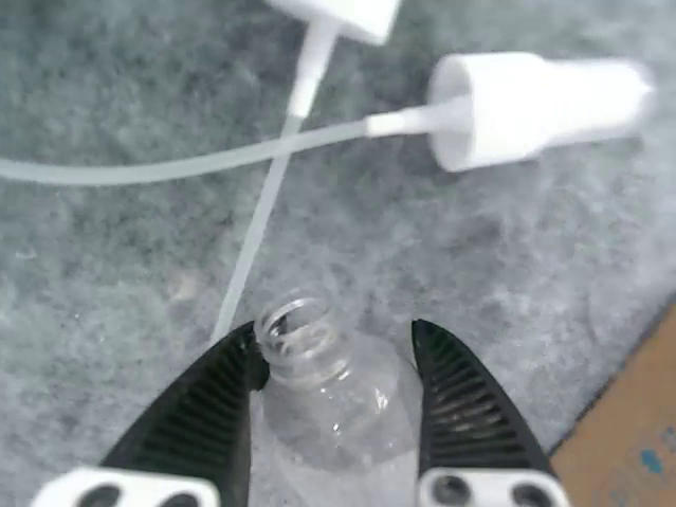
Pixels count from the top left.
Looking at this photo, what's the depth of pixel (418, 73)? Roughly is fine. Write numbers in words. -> Eleven centimetres.
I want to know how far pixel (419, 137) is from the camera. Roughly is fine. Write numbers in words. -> Twelve centimetres.
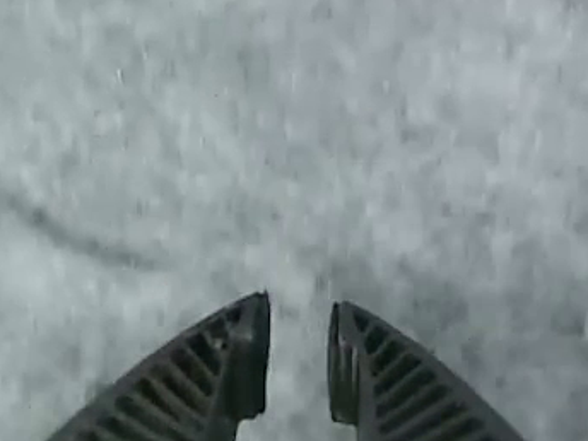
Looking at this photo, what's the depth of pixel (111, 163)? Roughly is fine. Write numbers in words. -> Seventeen centimetres.
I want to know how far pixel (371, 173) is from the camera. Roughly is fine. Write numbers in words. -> Seventeen centimetres.
